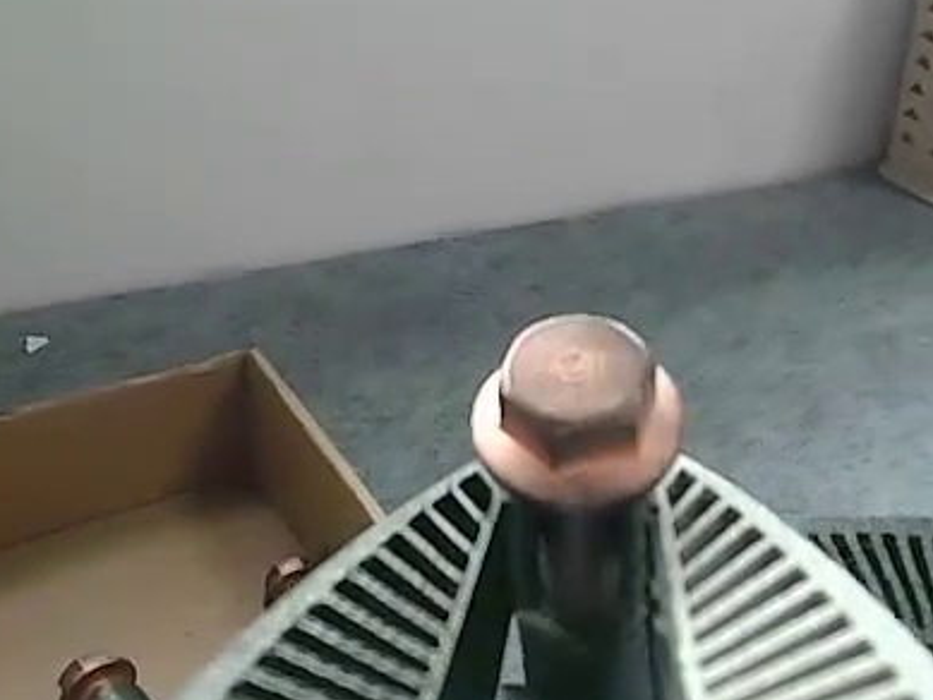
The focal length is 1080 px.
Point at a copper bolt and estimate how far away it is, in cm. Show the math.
Pixel: (579, 413)
Edge pixels: (510, 485), (646, 349)
Apparent span = sqrt((646 - 510)^2 + (485 - 349)^2) = 192 px
Real span: about 1.9 cm
Distance = focal length * real span / apparent span = 1080 * 1.9 / 192 = 10.7 cm
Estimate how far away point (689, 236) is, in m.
0.596
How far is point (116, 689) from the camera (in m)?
0.282
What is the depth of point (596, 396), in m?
0.105
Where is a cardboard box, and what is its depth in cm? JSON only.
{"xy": [116, 516], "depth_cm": 36.4}
